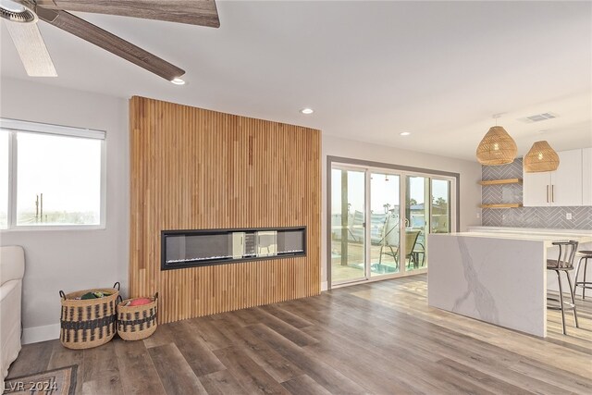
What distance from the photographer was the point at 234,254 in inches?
164

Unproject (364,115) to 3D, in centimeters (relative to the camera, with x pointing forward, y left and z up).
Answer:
(410, -85, 102)

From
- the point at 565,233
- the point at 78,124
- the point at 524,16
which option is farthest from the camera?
the point at 565,233

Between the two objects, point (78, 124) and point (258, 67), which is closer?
point (258, 67)

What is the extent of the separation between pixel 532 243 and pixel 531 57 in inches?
72.9

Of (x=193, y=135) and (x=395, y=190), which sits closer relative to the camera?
(x=193, y=135)

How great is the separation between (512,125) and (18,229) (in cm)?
580

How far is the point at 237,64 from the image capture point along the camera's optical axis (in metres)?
2.71

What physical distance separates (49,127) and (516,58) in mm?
4162

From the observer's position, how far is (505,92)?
324 centimetres

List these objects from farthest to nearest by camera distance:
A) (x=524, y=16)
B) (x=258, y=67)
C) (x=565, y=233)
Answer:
(x=565, y=233), (x=258, y=67), (x=524, y=16)

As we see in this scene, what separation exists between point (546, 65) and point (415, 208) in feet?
13.7

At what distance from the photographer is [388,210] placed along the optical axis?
20.1 feet

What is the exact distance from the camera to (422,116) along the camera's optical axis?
162 inches

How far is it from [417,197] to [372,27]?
5022 millimetres

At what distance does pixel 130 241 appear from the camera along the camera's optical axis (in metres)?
3.48

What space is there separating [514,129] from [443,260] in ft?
7.10

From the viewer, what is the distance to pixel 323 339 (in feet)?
10.4

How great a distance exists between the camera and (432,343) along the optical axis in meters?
3.11

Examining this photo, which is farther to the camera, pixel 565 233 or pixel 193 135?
pixel 565 233

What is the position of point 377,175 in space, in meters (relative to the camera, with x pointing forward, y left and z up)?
(5.95, -1.47, 0.40)

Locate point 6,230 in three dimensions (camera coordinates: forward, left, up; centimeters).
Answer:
(301, 263, -30)

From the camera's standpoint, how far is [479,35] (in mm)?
2225
